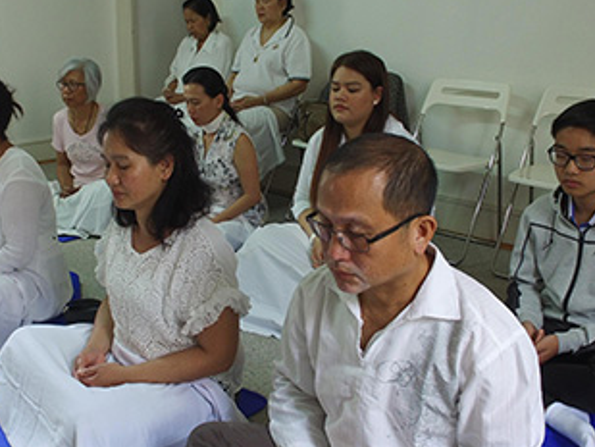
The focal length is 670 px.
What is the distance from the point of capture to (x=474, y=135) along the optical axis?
12.1 feet

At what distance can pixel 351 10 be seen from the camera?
13.0 ft

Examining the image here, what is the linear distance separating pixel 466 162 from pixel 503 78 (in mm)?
538

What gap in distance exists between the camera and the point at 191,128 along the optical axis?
3.09 meters

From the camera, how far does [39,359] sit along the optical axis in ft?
5.62

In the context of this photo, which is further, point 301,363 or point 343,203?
point 301,363

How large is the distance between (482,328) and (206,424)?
67cm

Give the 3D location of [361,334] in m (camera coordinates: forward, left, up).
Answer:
(1.22, -0.11, -0.20)

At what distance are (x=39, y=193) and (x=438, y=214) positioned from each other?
2.43 meters

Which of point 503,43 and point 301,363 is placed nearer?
point 301,363

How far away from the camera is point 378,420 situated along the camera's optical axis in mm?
1215

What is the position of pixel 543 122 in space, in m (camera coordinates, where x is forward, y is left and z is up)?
(3.45, -1.24, 0.51)

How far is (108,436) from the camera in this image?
154 cm

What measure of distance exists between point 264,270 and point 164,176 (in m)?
1.09

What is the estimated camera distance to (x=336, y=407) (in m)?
1.29

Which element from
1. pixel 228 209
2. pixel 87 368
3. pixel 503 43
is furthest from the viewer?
pixel 503 43

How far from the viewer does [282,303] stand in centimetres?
262

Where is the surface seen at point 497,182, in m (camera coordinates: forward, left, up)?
(3.63, -1.06, 0.22)

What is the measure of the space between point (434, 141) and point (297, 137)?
0.83 metres

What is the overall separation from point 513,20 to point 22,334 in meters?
2.78

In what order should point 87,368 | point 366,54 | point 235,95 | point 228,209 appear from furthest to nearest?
point 235,95
point 228,209
point 366,54
point 87,368

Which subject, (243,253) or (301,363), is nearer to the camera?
(301,363)

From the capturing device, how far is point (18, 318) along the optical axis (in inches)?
87.4
